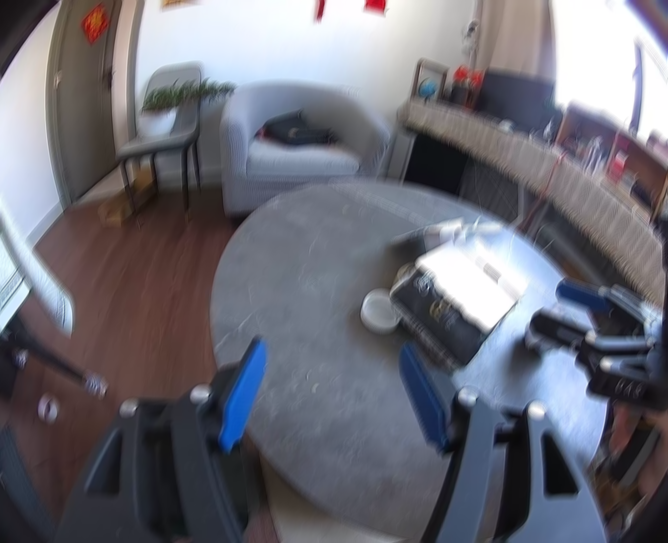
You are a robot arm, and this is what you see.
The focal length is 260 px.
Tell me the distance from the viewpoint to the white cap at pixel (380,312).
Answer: About 189 millimetres.
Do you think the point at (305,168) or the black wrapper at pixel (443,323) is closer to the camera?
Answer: The black wrapper at pixel (443,323).
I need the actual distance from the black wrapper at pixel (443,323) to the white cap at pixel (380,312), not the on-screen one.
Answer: About 49 millimetres.
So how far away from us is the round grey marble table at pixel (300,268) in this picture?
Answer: About 220 millimetres.
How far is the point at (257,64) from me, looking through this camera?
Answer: About 1067 millimetres.
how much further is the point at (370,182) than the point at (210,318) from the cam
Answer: About 237 millimetres.
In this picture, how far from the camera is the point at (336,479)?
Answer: About 100 millimetres.
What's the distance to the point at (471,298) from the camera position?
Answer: About 161 millimetres.
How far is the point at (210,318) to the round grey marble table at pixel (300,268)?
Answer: About 87 millimetres.
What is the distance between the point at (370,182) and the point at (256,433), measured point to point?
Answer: About 383 millimetres.
